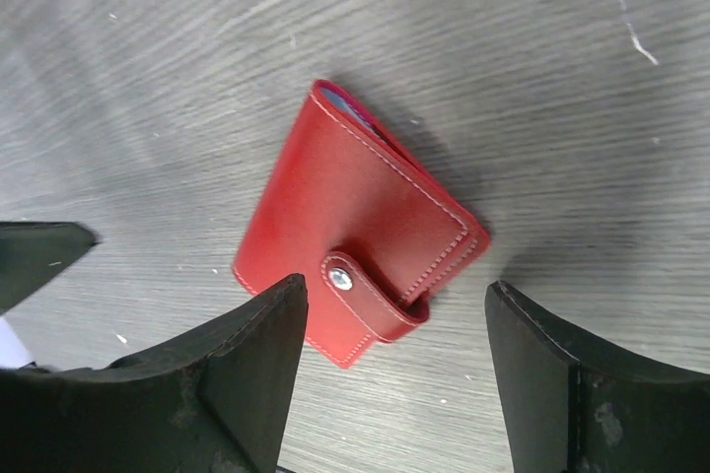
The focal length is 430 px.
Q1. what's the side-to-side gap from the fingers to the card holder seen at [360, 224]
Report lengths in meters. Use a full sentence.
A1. Compared with the fingertips, the card holder seen at [360, 224] sits off to the side by 0.013 meters to the left.

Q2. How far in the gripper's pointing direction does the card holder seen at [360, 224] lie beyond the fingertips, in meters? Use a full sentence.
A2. The axial distance from the jaws to the card holder seen at [360, 224] is 0.017 meters.

